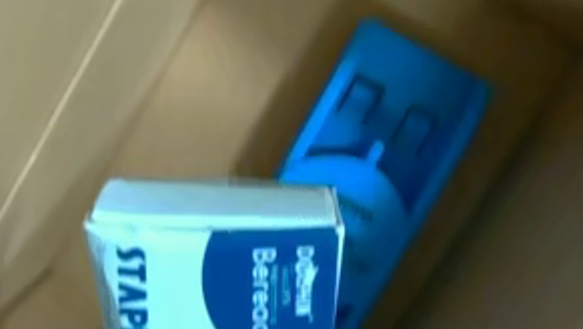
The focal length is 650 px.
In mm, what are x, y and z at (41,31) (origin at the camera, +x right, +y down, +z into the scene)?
(-60, -32, 149)

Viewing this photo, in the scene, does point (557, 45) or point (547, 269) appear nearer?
point (547, 269)

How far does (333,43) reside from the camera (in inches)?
9.80

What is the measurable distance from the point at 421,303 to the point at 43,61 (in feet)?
0.564

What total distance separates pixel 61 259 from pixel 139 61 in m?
0.104

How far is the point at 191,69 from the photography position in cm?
25.0

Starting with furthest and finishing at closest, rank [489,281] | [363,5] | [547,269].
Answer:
[363,5] > [489,281] > [547,269]

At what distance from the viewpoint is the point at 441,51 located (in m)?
0.249

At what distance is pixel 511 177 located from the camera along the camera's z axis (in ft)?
0.808

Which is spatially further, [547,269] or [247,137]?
[247,137]

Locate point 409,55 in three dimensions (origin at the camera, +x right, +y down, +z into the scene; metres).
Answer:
(0.041, -0.038, 0.232)

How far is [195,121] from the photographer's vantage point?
25.3 cm

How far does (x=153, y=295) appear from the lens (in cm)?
7.5

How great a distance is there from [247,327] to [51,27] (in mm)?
102

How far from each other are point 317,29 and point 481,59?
0.063m

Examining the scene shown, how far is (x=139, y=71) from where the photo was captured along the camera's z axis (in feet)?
0.687

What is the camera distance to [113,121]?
0.217 metres

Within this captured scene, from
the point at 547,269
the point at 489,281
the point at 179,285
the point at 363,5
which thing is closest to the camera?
the point at 179,285

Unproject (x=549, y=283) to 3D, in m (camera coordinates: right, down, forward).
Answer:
(0.069, 0.032, 0.183)

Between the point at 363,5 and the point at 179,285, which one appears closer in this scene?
the point at 179,285

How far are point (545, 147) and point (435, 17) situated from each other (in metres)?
0.062

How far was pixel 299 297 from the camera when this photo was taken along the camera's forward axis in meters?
0.077

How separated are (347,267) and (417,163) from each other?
0.145 feet
